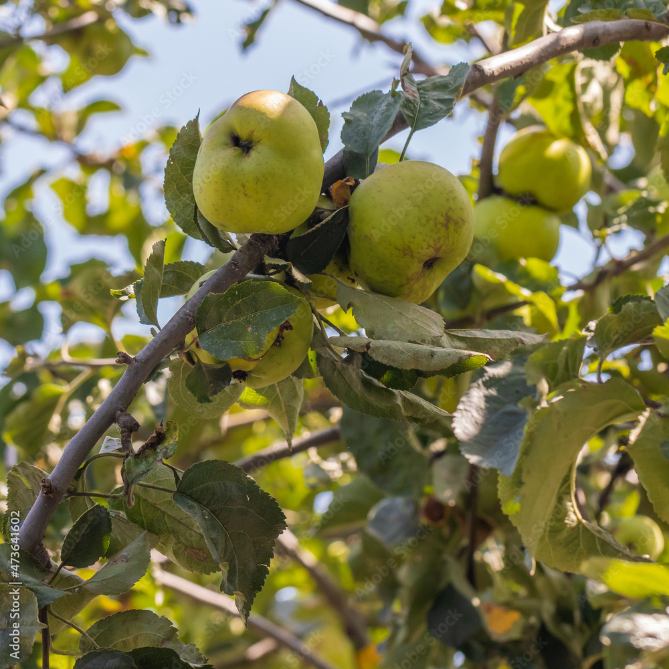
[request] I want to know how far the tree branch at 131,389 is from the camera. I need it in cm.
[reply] Approx. 44.1 centimetres.
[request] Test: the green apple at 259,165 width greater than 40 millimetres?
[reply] Yep.
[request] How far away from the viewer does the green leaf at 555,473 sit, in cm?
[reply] Approx. 52.8 centimetres.
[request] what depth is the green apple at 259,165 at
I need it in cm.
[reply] Approx. 45.6 centimetres.
